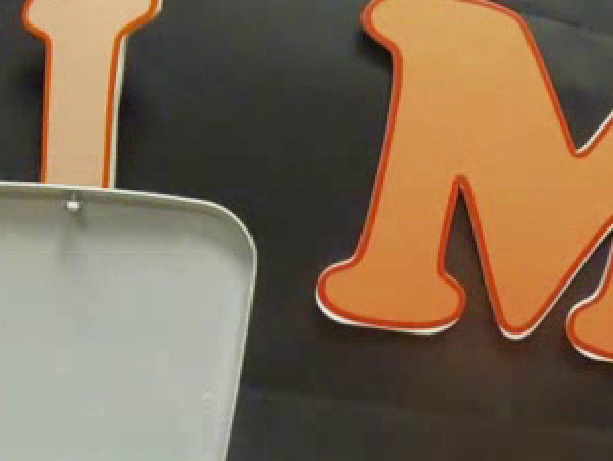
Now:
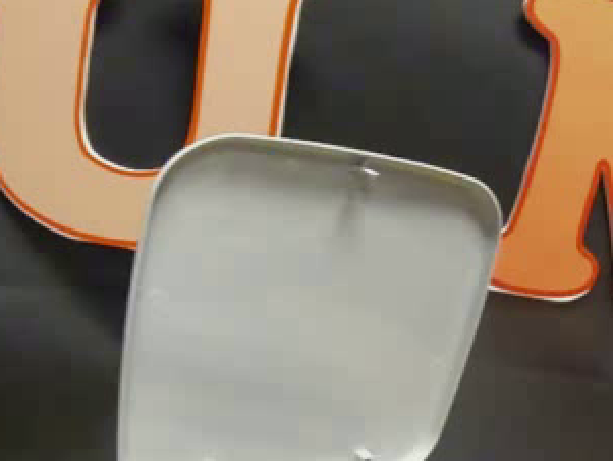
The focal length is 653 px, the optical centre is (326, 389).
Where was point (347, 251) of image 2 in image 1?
[74, 284]
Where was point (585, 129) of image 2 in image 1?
[437, 144]
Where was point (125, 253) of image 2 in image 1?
hidden
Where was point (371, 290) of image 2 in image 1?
[109, 321]
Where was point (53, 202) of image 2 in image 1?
out of view
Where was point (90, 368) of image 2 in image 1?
out of view
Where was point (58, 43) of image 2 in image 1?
out of view
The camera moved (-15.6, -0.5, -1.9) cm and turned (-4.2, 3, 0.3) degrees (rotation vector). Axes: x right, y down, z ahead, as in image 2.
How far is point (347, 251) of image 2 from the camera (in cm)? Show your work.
In image 1: (74, 284)
Lens distortion: too large to triangulate
Depth ≈ 31.9 cm
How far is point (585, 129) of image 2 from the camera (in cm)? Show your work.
In image 1: (437, 144)
Lens distortion: too large to triangulate
Depth ≈ 48.3 cm
